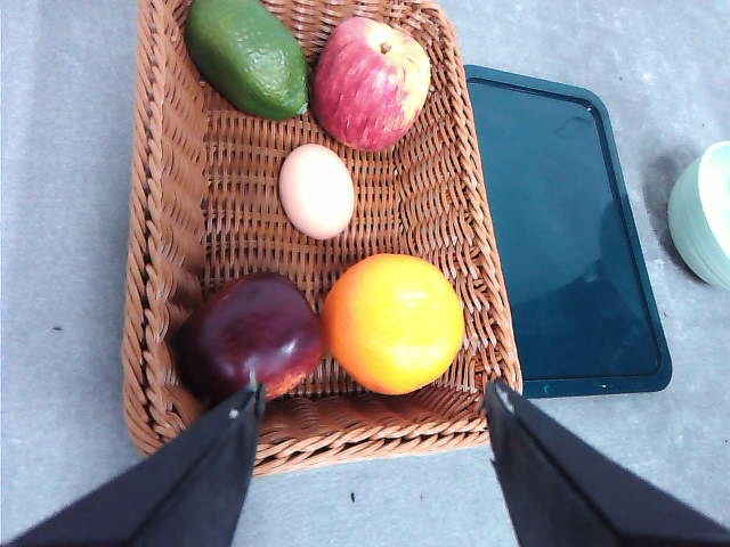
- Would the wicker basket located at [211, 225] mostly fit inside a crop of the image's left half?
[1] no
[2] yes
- 2
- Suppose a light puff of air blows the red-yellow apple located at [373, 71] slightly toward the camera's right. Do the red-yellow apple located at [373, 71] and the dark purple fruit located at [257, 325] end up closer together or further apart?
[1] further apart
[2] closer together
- 1
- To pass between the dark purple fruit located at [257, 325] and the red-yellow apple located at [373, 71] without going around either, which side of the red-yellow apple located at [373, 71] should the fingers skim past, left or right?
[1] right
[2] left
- 2
